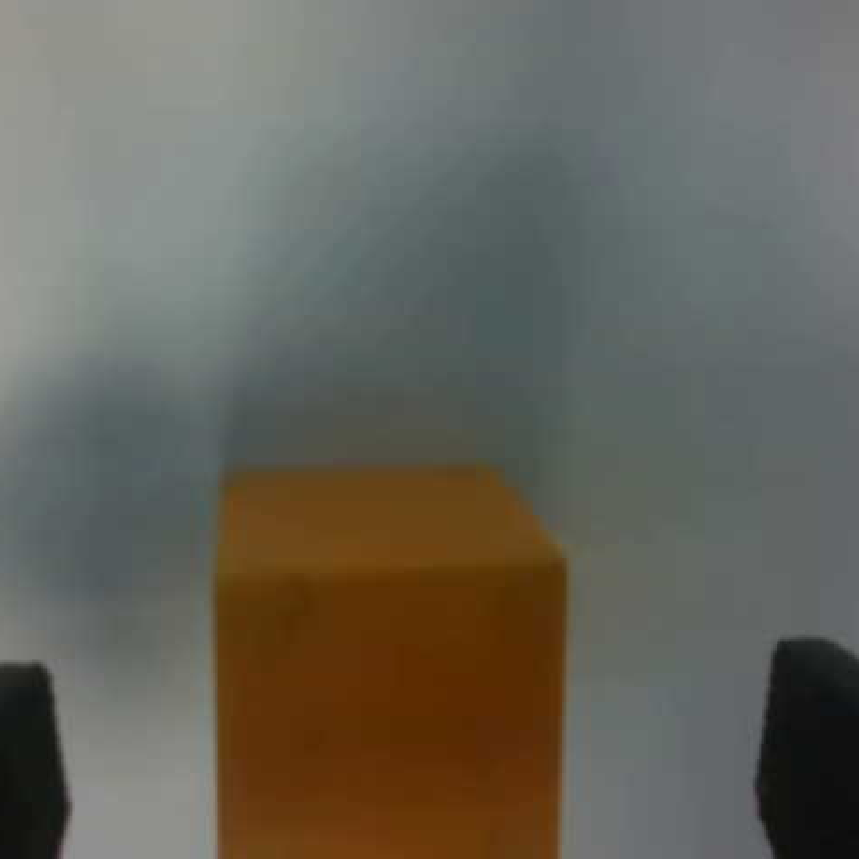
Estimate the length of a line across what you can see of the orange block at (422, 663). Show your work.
Real span ≈ 3.7 cm
Edge pixels: (217, 663), (562, 663)
Span in pixels = 562 - 217 = 345 px
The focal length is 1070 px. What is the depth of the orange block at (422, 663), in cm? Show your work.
Distance from the camera = focal length × real span / span in pixels = 1070 × 3.7 / 345 = 11.5 cm
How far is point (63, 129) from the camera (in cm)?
14.0
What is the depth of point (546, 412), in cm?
15.2
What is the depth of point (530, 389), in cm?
15.2
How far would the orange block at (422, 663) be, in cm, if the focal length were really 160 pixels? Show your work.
Distance from the camera = focal length × real span / span in pixels = 160 × 3.7 / 345 = 1.7 cm
